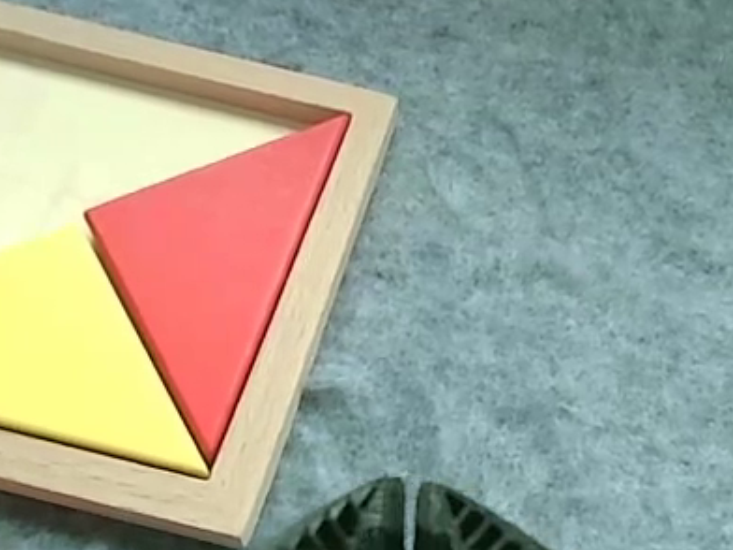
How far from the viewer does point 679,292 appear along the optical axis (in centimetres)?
20.6

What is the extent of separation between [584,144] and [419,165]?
0.047 meters

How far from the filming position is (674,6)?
0.266 m

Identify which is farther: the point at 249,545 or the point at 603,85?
the point at 603,85

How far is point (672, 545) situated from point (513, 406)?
0.148ft

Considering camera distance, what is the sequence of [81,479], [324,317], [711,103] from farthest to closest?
[711,103]
[324,317]
[81,479]

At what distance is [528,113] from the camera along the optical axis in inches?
9.38

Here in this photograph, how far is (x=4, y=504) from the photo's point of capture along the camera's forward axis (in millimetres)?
174

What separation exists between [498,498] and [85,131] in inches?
5.41

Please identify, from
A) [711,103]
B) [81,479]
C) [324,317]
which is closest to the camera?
[81,479]

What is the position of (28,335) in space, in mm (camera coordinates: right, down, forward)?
(-69, 13, 184)

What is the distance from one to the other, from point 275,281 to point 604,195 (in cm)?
9.2

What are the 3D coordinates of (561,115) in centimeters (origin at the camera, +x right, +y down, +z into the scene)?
(5.5, -4.5, 23.8)

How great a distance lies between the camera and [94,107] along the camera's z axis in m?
0.229

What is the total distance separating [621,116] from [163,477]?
158 millimetres

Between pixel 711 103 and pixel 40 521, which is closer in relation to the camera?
pixel 40 521

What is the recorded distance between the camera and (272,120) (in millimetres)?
228

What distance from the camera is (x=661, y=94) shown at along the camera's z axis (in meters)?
0.244

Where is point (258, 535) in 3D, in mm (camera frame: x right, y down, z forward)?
(-22, 53, 170)

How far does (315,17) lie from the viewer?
0.840 feet

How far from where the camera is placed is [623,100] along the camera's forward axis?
0.243 meters

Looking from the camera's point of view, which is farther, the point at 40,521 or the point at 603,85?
the point at 603,85
